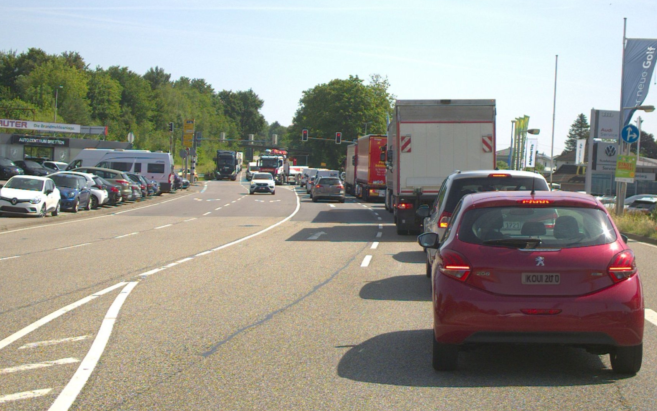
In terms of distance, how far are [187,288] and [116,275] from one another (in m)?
2.46

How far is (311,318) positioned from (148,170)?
184 ft

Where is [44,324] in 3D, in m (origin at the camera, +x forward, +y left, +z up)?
(13.91, 3.01, -1.25)

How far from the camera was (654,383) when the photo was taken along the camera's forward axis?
10.3 meters

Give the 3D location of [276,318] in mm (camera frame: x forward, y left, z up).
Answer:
(14919, 594, -1274)

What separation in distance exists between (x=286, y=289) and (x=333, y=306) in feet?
7.62

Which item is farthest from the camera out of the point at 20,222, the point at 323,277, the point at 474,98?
the point at 20,222

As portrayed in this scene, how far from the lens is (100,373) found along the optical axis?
10.6m

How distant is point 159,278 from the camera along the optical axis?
66.2ft

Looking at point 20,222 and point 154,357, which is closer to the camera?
point 154,357

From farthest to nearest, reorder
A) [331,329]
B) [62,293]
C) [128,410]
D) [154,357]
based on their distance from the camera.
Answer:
[62,293], [331,329], [154,357], [128,410]

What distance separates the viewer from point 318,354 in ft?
39.2

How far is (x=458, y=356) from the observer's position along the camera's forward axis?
10.4 m

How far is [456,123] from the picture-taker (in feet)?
113

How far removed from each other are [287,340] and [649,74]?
38.6 metres

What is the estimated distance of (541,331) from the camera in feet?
33.0

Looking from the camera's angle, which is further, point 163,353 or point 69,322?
point 69,322

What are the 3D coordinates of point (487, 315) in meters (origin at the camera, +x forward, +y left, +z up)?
(10.15, -1.22, -0.84)

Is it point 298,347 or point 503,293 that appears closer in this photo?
point 503,293

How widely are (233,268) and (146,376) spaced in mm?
12468

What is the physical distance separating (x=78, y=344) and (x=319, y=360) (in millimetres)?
2479

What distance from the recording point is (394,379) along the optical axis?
10422 millimetres

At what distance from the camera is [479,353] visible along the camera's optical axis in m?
10.6
